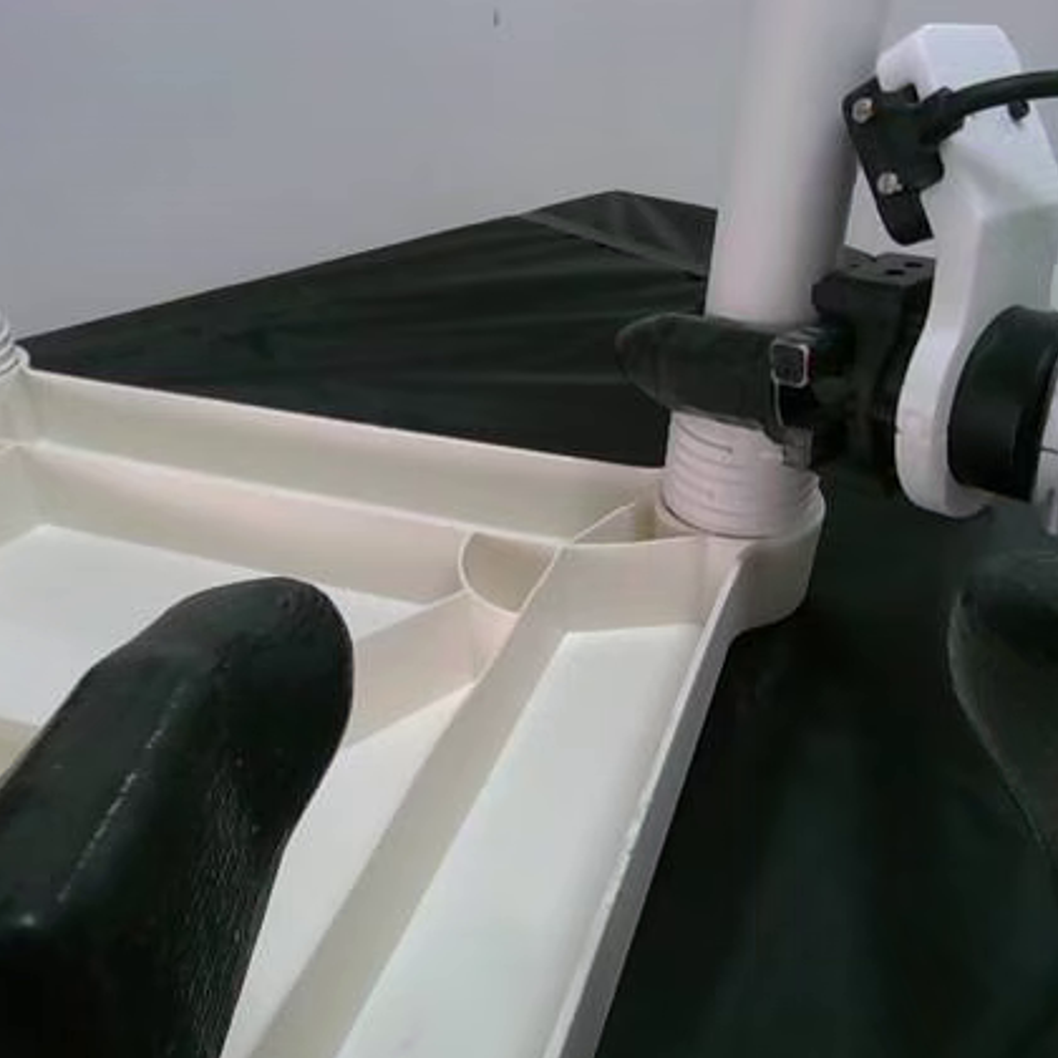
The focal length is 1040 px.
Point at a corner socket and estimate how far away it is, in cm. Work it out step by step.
Pixel: (734, 484)
Opposite edges: (666, 465), (820, 504)
Apparent span = √((820 − 666)² + (504 − 465)²) = 159 px
Physical span ≈ 5.3 cm
Depth = focal length × physical span ÷ apparent span = 1040 × 5.3 ÷ 159 = 34.7 cm
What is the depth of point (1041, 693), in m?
0.09
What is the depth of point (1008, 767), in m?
0.10
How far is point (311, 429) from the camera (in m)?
0.37
